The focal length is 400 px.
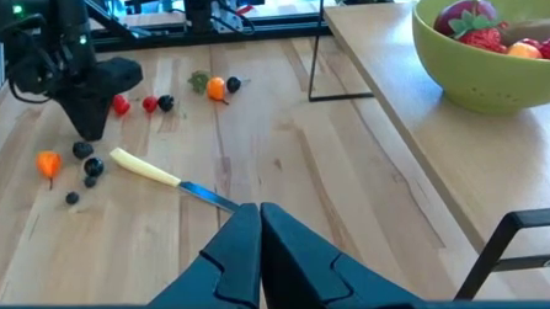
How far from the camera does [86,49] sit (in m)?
0.45

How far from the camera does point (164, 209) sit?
450 mm

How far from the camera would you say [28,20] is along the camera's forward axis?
395mm

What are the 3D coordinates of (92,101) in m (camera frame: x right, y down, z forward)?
(-0.222, -0.065, 0.465)

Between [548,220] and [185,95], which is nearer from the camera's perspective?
[548,220]

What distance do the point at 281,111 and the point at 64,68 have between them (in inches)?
12.09

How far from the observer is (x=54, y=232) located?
1.366 feet

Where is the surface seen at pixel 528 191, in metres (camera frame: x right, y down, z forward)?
(0.171, 0.025, 0.291)

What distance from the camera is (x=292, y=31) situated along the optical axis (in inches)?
31.67

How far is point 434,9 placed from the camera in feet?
1.22

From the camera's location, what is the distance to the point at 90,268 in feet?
1.26

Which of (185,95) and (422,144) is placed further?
(185,95)

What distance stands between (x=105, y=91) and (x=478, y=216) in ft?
1.28

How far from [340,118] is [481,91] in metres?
0.29

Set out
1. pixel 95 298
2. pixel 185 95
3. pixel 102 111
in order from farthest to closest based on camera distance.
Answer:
pixel 185 95
pixel 102 111
pixel 95 298

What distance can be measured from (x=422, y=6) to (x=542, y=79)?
0.12 m

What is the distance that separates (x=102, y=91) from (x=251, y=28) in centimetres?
41.7

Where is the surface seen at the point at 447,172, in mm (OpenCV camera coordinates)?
(123, 13, 304)

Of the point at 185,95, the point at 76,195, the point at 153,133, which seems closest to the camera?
the point at 76,195

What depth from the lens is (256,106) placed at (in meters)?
0.62

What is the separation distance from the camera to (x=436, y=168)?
1.009 ft

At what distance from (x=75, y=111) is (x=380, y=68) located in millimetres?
359

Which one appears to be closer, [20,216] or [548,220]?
[548,220]
